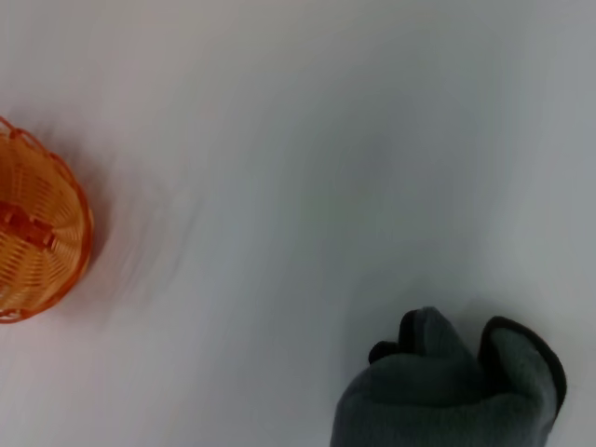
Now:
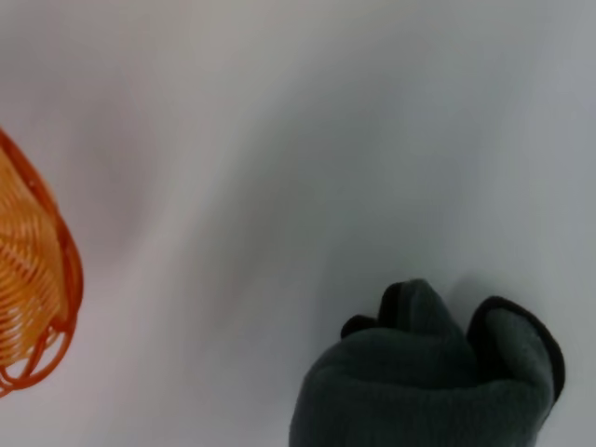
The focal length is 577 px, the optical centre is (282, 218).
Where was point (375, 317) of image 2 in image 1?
[396, 342]
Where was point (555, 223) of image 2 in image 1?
[548, 249]
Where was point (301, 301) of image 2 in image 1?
[329, 333]
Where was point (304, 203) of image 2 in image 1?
[324, 248]
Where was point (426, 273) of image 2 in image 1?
[436, 301]
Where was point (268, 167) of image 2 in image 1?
[291, 219]
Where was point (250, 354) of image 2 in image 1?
[289, 382]
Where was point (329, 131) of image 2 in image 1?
[340, 184]
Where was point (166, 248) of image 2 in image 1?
[209, 295]
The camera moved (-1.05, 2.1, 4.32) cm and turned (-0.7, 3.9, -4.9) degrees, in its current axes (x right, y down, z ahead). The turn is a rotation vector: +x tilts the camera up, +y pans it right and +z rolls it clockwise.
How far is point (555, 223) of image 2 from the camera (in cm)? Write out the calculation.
Same point in image 1: (548, 249)
Lens distortion: small
With the camera's turn undone = (548, 249) rotated by (0.7, -3.9, 4.9) degrees = (498, 261)
Disparity in x = 498 - 555 = -57 px
Pixels from centre = 498 - 282 = 216 px
Depth = (focal length * move right - pixels from centre * move ahead) / disparity = (577 * (-1.05) - 216 * 4.32) / (-57) = (-605.85 - 933.12) / (-57) = -1538.97 / (-57) = 27.0 cm
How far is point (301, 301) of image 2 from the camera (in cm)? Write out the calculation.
Same point in image 1: (329, 333)
Lens distortion: small
With the camera's turn undone = (329, 333) rotated by (0.7, -3.9, 4.9) degrees = (280, 327)
Disparity in y = 327 - 301 = 26 px
Pixels from centre = 327 - 218 = 109 px
Depth = (focal length * move down - pixels from centre * move ahead) / disparity = (577 * 2.1 - 109 * 4.32) / 26 = (1211.7 - 470.88) / 26 = 740.82 / 26 = 28.5 cm
